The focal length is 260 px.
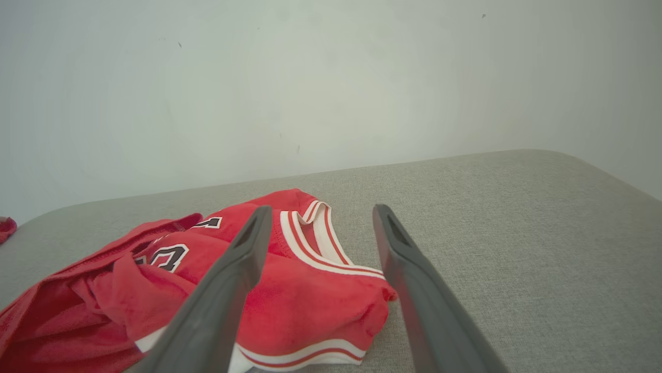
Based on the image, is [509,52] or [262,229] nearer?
[262,229]

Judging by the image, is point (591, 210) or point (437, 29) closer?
point (591, 210)

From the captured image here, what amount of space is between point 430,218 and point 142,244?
27.8 centimetres

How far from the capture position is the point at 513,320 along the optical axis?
0.568 ft

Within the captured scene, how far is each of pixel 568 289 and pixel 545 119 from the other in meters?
0.486

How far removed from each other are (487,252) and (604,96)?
1.788 ft

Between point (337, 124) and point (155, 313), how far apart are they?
472 mm

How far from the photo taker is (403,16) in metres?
0.452

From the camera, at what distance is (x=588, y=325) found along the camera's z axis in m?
0.161

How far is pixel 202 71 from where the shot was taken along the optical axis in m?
0.516

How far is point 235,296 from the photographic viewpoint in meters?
0.074

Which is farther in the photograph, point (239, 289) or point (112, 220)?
point (112, 220)

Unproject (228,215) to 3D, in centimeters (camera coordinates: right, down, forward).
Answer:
(-9.8, 0.9, 23.8)

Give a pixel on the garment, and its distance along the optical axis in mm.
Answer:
[310,290], 167 mm

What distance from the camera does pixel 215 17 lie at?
46.9 cm

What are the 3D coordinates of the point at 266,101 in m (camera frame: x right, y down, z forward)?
(-0.141, -0.221, 0.537)

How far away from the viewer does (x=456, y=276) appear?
0.209 m

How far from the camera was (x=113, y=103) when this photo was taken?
0.557 m
